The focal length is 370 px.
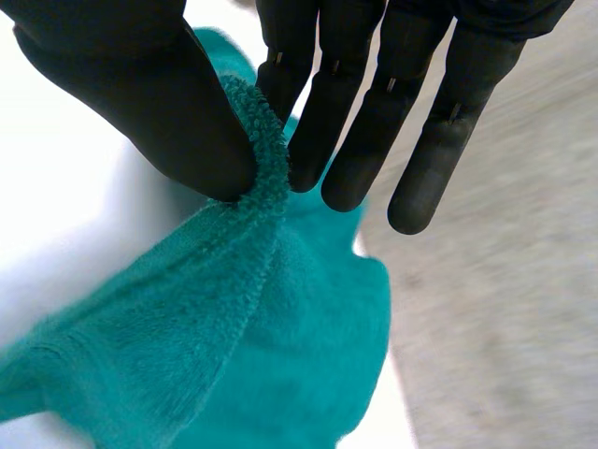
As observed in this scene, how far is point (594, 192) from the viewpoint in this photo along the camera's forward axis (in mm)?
482

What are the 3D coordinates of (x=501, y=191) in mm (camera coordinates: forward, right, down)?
(547, 308, -45)

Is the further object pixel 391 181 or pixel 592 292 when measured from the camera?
pixel 391 181

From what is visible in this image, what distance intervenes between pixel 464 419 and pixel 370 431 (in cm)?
13.9

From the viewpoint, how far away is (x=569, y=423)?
45.7cm

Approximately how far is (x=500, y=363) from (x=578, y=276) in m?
0.156

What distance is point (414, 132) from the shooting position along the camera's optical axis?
25.39 inches

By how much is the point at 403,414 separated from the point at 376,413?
6.3 centimetres

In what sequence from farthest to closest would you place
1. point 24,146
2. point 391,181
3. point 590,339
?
point 391,181 > point 590,339 > point 24,146

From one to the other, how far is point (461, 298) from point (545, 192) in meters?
0.192

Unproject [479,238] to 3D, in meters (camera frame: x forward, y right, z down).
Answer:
(0.553, 0.278, 0.025)

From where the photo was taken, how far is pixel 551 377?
47.5 cm

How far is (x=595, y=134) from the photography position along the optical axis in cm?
49.0

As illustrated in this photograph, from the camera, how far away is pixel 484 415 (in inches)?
20.08

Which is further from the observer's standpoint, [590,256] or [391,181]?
[391,181]

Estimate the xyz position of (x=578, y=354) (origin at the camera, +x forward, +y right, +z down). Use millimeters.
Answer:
(464, 361, 169)

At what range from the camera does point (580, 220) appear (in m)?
0.486

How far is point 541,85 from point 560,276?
0.908ft

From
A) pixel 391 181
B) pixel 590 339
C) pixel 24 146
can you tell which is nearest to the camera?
pixel 24 146

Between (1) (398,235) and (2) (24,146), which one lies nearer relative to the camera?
(2) (24,146)

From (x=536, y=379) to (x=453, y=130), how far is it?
1.691 feet

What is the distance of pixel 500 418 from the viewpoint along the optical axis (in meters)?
0.500

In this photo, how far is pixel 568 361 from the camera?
0.468m
